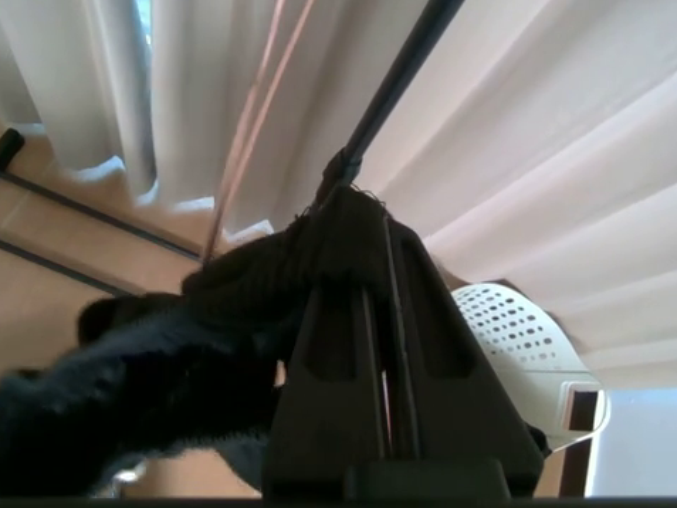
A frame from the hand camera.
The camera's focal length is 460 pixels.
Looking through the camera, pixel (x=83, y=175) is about 1245mm away.
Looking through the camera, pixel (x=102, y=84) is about 941mm away.
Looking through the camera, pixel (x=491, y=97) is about 651mm away.
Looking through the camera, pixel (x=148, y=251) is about 1229mm away.
